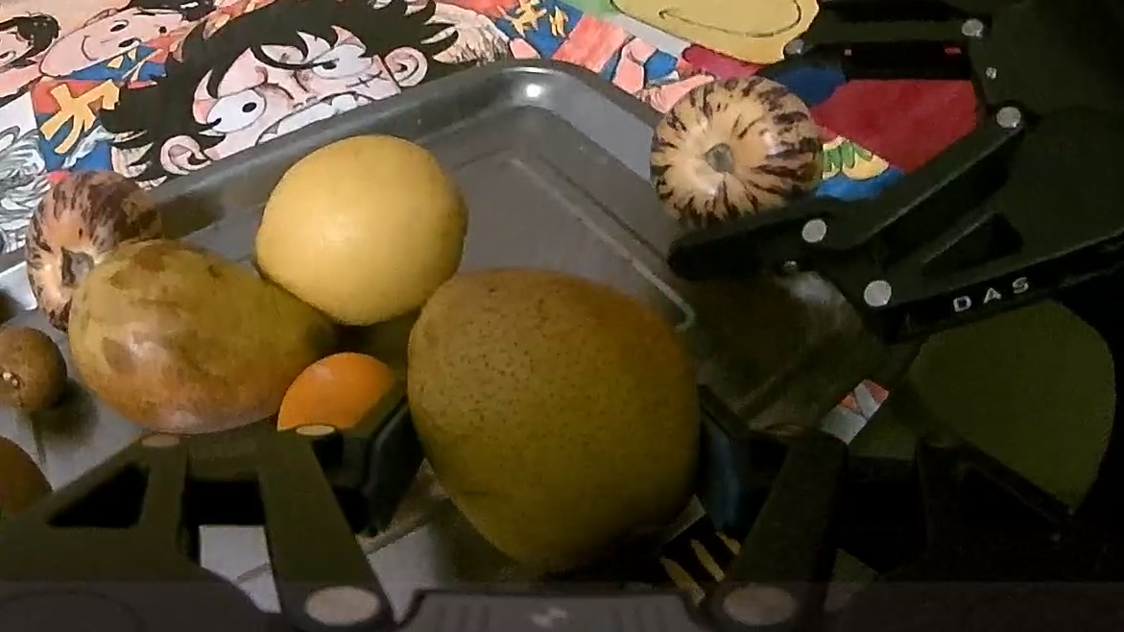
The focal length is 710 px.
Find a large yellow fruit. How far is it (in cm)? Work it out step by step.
Location: (365, 221)
Edges: (316, 307), (417, 146)
Span in pixels = √((417 - 316)² + (307 - 146)²) = 190 px
True span ≈ 5.5 cm
Distance = focal length · true span / span in pixels = 710 · 5.5 / 190 = 20.6 cm
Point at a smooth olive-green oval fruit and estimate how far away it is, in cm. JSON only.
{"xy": [184, 338], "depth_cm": 15.7}
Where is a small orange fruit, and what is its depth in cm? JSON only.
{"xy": [333, 390], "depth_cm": 16.0}
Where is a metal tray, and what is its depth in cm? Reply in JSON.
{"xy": [546, 152], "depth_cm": 28.5}
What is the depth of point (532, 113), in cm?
30.3
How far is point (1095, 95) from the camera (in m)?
0.15
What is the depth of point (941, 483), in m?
0.08
